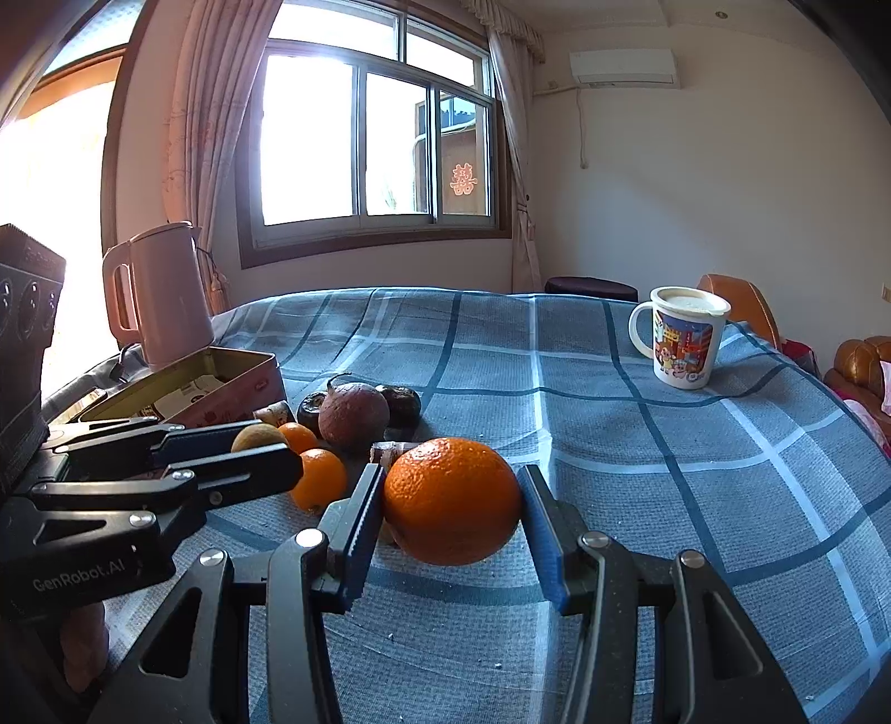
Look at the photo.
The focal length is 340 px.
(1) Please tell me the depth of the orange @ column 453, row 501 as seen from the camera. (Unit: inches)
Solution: Approximately 3.7 in.
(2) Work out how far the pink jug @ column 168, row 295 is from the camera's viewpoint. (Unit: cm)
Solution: The depth is 38.2 cm.
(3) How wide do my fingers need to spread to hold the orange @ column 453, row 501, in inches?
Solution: I'd estimate 1.7 in.
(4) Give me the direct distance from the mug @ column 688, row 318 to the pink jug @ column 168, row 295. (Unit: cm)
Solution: Somewhere around 68.5 cm.
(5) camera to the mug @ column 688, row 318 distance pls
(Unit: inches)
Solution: The depth is 10.9 in.
